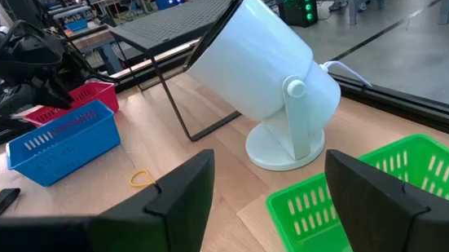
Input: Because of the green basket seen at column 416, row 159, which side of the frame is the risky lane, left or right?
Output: Right
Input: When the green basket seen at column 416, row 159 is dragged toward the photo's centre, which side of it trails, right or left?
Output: Right
